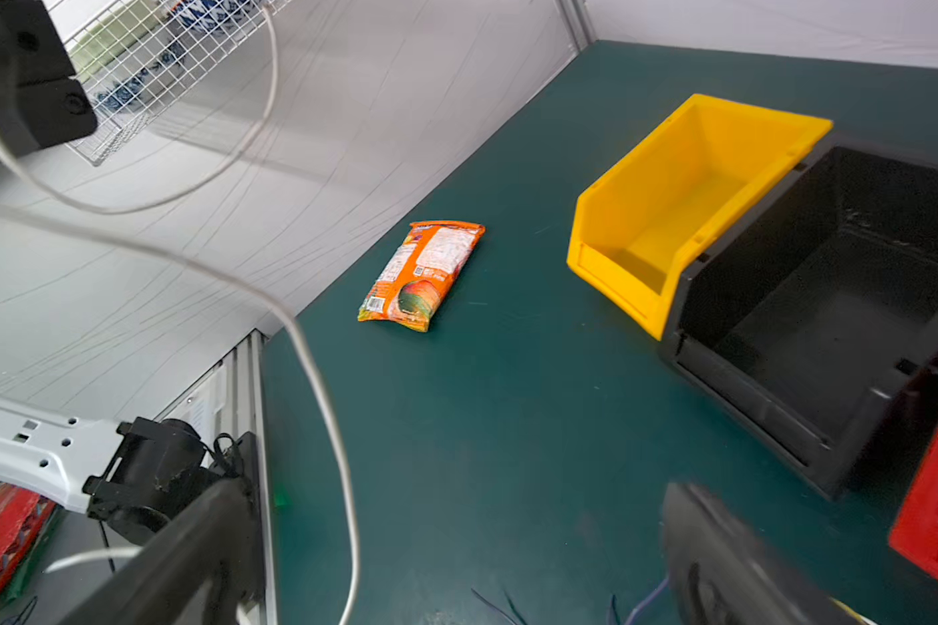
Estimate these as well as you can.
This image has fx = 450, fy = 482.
To hide the black bin at (841, 312), which half of the photo should you cover, the left or right?
right
Suppose the image is mirrored so that its top and bottom trade places. Is the yellow bin at (654, 212) then on the right or left side?
right
If the black bin at (841, 312) were dragged vertically to the bottom of the photo, would the bottom-left quarter contain it?
no
